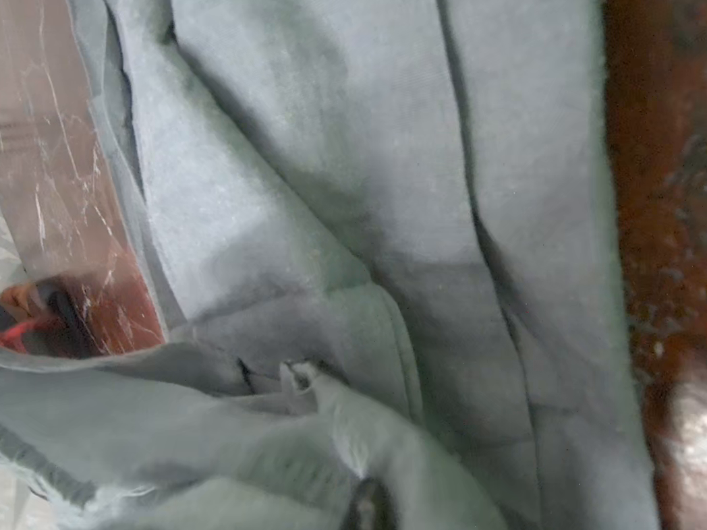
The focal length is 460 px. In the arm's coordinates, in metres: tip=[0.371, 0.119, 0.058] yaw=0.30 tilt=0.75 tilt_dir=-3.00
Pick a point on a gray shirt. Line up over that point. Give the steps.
Gray shirt: pixel (328, 112)
Spot straight below the gripper: (495, 397)
Gap right in the image ≈ -0.046 m
Gap up in the image ≈ 0.068 m
Image right, in the arm's axes = (cos(yaw), sin(yaw)) = (cos(0.30), sin(0.30)) = (0.955, 0.296)
Image up, in the arm's axes = (-sin(yaw), cos(yaw)) = (-0.296, 0.955)
Move = gap right * image right + gap up * image up = -0.046 * (0.955, 0.296) + 0.068 * (-0.296, 0.955) = (-0.064, 0.051) m
Goal = tip + move = (0.371, 0.119) + (-0.064, 0.051) = (0.307, 0.170) m
Distance to move = sqrt((-0.064)^2 + 0.051^2) = 0.082 m
Already lined up (within 0.02 m)? 0.082 >= 0.02, so no
